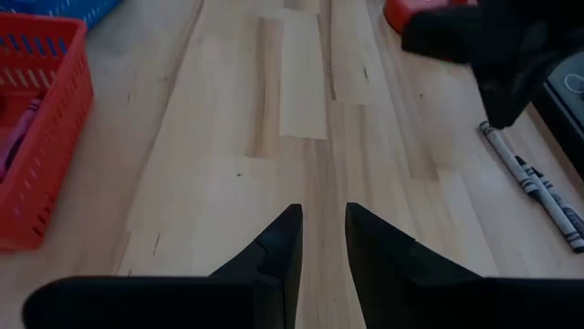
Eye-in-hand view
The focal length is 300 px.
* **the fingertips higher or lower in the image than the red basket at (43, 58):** lower
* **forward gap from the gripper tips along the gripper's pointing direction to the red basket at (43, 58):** 4.9in
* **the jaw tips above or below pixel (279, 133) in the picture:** below
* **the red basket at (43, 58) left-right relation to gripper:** left
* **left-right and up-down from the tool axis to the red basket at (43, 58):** left by 7.4in / up by 2.1in
